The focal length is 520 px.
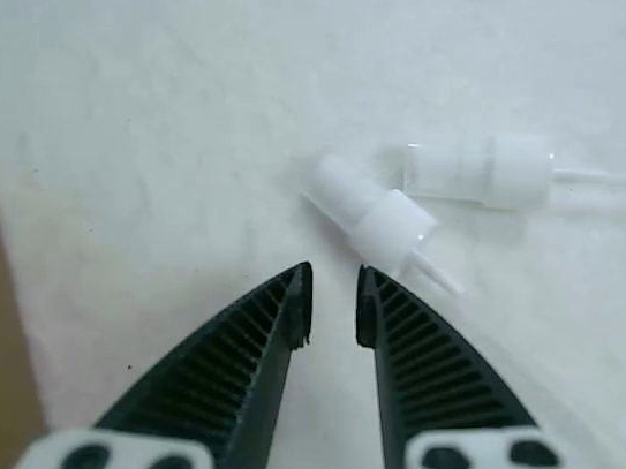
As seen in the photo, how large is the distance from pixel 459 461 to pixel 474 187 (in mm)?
94

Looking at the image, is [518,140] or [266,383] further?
[518,140]

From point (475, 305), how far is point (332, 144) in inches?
2.85

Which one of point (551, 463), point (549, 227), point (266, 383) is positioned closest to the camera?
point (551, 463)

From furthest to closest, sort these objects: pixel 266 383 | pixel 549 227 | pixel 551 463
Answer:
1. pixel 549 227
2. pixel 266 383
3. pixel 551 463

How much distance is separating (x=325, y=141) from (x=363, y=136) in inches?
0.53

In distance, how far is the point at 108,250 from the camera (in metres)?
0.18

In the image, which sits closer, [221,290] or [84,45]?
[221,290]

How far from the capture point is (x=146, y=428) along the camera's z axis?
0.281 feet

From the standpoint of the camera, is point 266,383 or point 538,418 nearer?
point 266,383

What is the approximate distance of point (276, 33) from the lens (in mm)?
196

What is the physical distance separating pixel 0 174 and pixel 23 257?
34mm

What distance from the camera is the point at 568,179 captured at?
0.539ft

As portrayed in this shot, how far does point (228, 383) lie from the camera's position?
0.317 feet

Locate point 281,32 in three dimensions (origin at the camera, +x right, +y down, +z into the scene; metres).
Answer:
(-0.012, -0.076, 0.196)

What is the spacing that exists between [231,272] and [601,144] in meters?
0.13

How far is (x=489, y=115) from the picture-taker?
0.17m

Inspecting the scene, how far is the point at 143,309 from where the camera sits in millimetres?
174

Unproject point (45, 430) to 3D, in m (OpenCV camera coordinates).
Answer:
(-0.082, 0.061, 0.167)

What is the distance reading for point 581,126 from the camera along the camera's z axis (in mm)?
169

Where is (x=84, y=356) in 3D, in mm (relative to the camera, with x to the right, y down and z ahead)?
(-73, 39, 173)

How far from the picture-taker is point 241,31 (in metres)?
0.20
